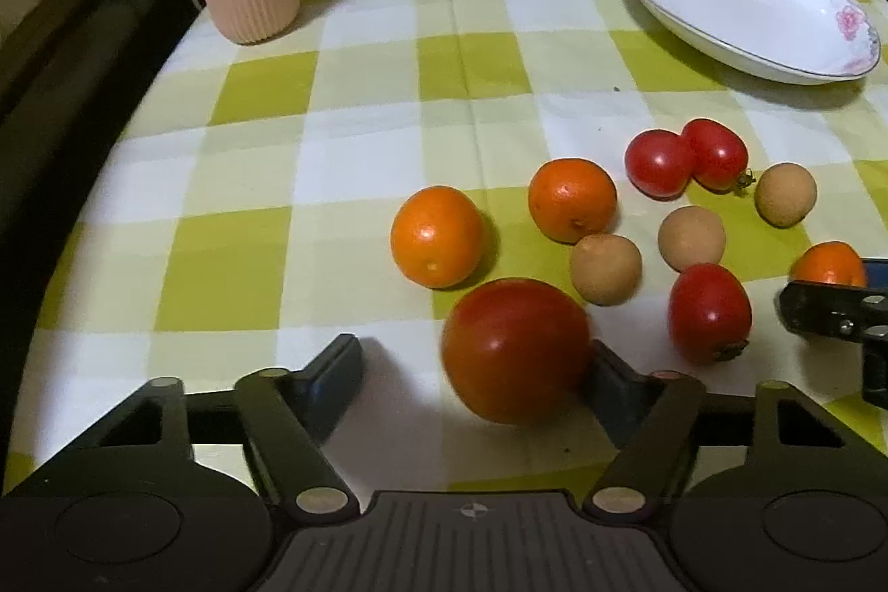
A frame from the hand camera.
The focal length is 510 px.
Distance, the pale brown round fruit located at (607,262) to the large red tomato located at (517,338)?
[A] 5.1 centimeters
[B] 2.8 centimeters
[A]
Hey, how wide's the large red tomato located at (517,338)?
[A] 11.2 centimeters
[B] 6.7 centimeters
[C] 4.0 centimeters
[C]
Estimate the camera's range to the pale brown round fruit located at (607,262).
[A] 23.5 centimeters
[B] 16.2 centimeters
[B]
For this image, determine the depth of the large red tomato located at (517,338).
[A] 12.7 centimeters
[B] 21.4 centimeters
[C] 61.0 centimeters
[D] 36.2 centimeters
[A]
